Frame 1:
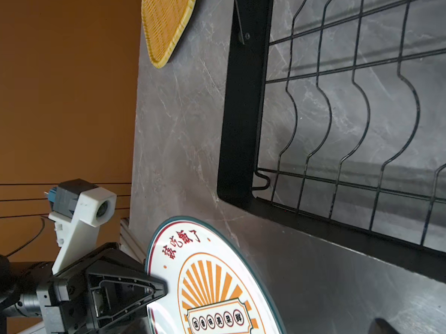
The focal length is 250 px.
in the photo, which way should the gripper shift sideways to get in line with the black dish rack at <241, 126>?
left
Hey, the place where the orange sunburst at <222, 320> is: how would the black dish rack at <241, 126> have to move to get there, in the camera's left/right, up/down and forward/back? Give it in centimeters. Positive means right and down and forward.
(-1.3, 17.1, -5.3)
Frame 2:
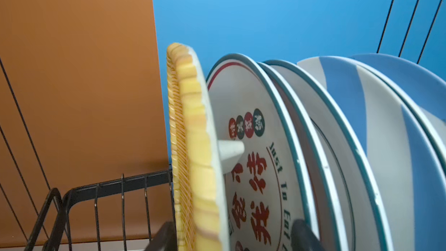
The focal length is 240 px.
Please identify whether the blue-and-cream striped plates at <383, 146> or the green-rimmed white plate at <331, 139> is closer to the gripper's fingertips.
green-rimmed white plate
